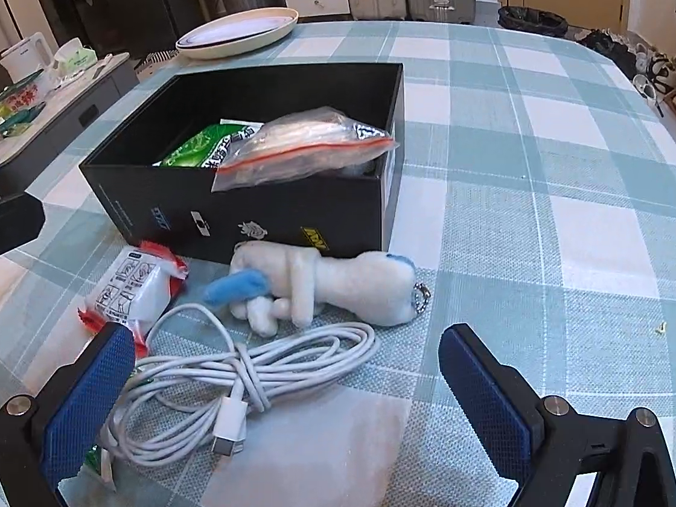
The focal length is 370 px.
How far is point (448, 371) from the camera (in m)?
0.10
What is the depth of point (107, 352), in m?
0.09
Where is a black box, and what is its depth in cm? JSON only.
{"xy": [270, 198], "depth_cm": 16.6}
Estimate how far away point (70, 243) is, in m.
0.27
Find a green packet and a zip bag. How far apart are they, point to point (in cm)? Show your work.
Green packet: at (203, 150), depth ~ 24.1 cm
Zip bag: at (300, 153), depth ~ 15.1 cm
Gap across the image ~ 6.5 cm
Depth gap = 24.1 - 15.1 = 9.0 cm
Total distance = sqrt(gap across the image**2 + depth gap**2) = sqrt(6.5**2 + 9.0**2) = 11.1 cm
